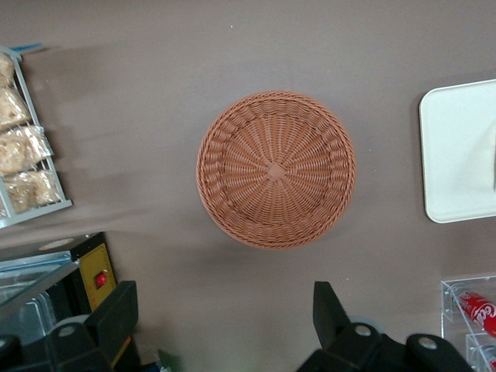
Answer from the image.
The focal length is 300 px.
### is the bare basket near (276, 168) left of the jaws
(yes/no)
No.

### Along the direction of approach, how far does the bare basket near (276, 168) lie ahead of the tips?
0.439 metres.

